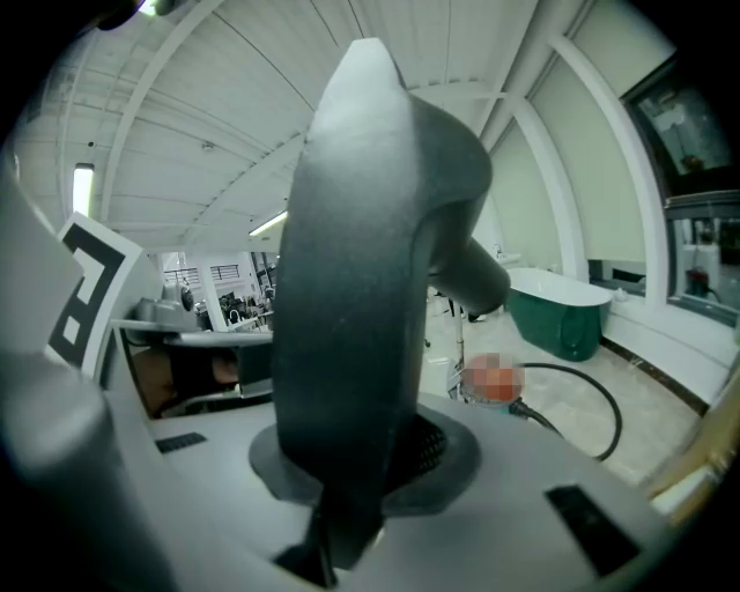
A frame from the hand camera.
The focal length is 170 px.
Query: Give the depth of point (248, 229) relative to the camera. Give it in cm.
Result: About 346 cm.
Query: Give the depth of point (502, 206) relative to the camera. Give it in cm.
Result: About 231 cm.
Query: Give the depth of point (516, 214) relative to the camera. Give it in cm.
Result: About 202 cm.
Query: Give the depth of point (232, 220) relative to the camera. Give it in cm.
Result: About 282 cm.
